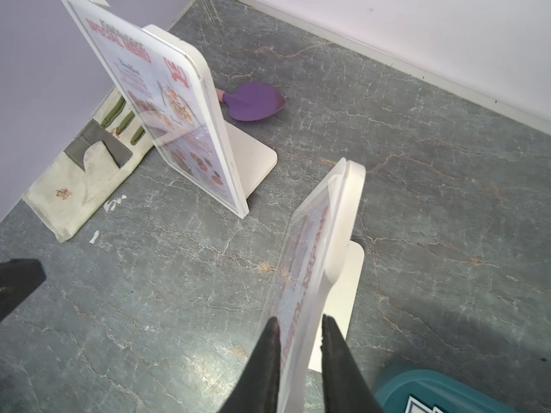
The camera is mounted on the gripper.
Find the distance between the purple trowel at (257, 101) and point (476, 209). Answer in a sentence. Taking depth into account, the purple trowel at (257, 101) and point (476, 209) are 0.356 meters apart.
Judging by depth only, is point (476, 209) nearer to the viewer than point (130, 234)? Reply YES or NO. YES
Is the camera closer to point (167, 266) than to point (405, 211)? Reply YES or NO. NO
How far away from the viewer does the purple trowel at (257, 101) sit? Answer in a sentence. The camera depth at the purple trowel at (257, 101) is 0.383 meters.
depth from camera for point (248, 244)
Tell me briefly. The camera sees point (248, 244) at a depth of 0.334 meters.
